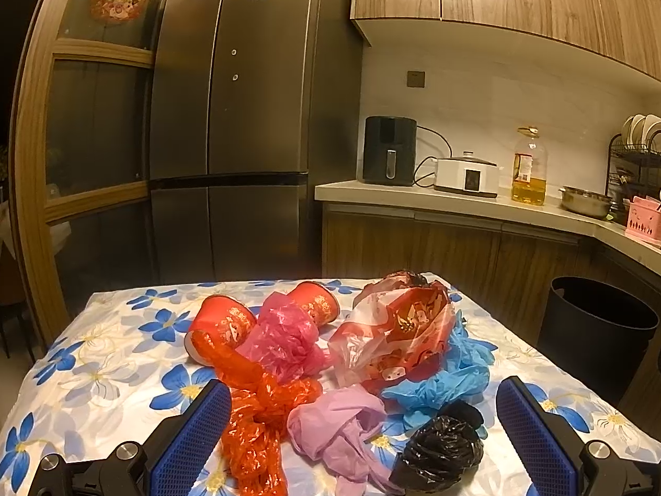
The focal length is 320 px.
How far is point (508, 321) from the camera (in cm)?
108.3
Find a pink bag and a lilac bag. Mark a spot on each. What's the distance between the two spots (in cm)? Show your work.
Pink bag: at (286, 339), depth ≈ 32.0 cm
Lilac bag: at (338, 428), depth ≈ 24.5 cm
Difference in the image plane ≈ 8.5 cm
Depth difference = 32.0 - 24.5 = 7.5 cm
Straight-line distance = √(difference in the image plane² + depth difference²) = √(8.5² + 7.5²) = 11.3 cm
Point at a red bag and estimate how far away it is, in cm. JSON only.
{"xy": [254, 428], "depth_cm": 22.3}
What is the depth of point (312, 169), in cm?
102.1
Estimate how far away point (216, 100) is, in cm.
87.9
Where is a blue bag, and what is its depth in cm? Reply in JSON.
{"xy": [448, 375], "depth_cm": 31.3}
